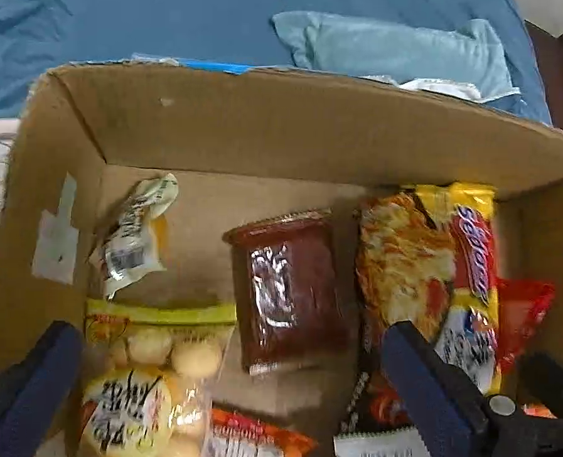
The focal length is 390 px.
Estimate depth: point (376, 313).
Somewhere near 21.7 centimetres.

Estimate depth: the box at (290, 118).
Somewhere near 16.9 centimetres.

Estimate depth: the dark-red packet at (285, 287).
Somewhere near 22.3 centimetres.

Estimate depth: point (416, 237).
Somewhere near 22.5 centimetres.

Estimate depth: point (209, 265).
Somewhere near 22.4 centimetres.

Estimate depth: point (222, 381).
Somewhere near 21.5 centimetres.

